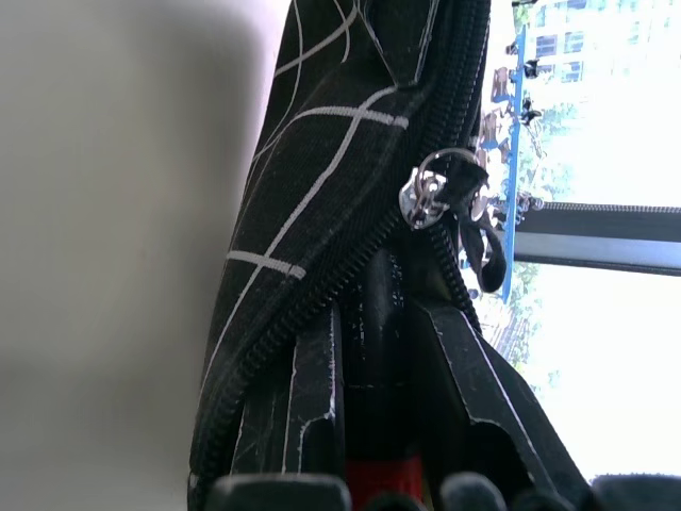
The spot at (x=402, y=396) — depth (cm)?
around 8 cm

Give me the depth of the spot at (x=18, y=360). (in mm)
around 103 mm

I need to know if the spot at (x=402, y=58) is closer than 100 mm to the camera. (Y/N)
Y

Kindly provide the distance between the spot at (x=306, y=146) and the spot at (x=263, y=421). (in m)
around 0.05 m

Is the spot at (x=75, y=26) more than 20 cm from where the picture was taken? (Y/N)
N

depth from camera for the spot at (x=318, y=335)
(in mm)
around 68 mm

